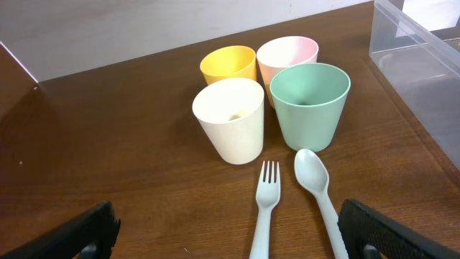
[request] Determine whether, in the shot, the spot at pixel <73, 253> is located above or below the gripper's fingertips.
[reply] below
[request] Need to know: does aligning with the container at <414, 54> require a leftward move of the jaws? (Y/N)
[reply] N
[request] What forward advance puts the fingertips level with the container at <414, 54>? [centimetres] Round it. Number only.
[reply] 20
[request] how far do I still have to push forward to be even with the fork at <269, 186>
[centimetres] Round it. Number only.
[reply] 13
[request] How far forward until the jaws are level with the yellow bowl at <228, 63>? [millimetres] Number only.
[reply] 285
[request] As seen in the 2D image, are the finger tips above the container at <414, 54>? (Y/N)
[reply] N
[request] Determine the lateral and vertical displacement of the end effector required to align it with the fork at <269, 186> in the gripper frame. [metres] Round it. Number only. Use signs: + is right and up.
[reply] 0.04, -0.09
